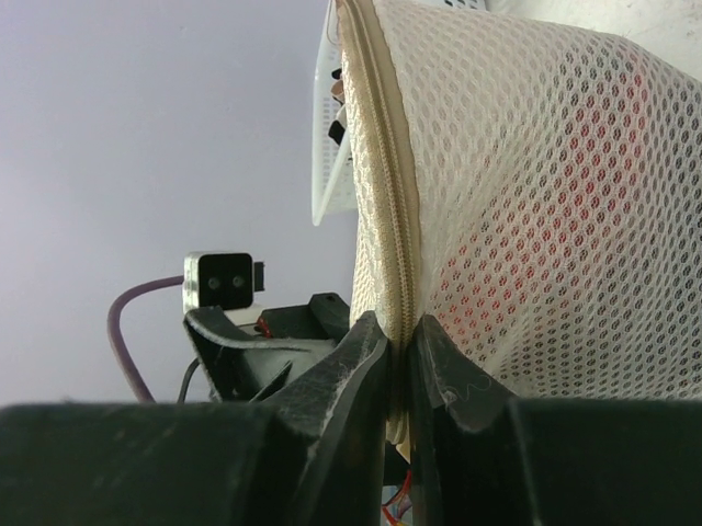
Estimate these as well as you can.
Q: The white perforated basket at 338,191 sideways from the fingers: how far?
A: left by 7.3 cm
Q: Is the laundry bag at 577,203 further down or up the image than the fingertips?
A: up
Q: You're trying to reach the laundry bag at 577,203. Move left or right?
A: right
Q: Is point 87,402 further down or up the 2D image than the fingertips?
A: down
